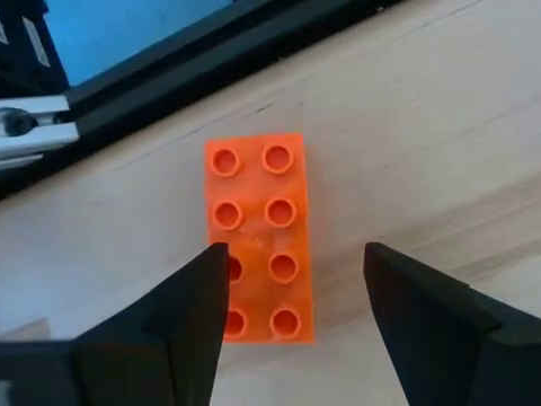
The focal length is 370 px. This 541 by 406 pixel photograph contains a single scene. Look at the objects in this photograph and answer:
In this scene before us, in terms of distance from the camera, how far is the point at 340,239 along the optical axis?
5.02 inches

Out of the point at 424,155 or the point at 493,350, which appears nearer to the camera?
the point at 493,350

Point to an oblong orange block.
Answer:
[258, 226]

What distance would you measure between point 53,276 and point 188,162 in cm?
7.4

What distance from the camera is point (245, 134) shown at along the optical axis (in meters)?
0.135

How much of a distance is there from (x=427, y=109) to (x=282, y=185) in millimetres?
60

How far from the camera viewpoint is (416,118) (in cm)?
12.4

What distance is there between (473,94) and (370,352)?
3.72 inches

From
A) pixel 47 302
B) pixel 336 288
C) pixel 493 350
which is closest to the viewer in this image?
pixel 493 350

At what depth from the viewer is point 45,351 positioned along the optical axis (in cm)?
3.3

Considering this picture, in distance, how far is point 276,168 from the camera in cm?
10.7

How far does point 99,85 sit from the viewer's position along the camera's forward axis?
13.1 centimetres

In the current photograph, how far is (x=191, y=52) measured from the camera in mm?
127

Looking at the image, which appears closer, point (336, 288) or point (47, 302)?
point (336, 288)

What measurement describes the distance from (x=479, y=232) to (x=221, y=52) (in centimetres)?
10.7

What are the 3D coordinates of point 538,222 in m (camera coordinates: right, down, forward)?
(0.087, 0.006, 0.116)

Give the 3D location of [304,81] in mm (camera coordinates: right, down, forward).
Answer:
(13, -44, 132)

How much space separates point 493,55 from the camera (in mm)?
121
